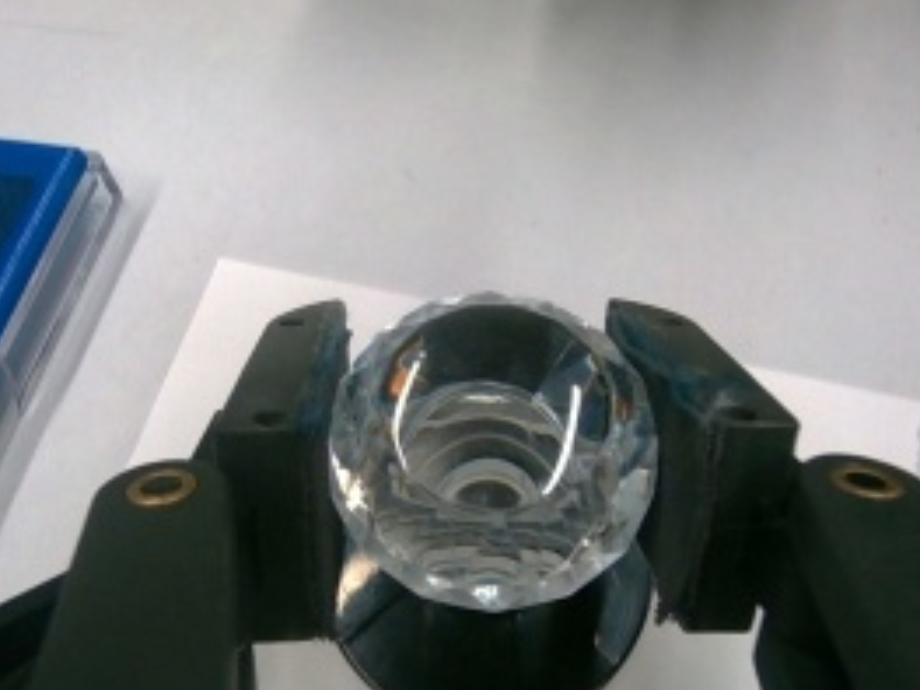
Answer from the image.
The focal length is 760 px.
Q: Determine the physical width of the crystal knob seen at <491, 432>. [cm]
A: The real-world width of the crystal knob seen at <491, 432> is close to 3.7 centimeters.
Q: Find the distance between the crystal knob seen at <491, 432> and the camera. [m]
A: The range from the camera to the crystal knob seen at <491, 432> is 0.091 meters.
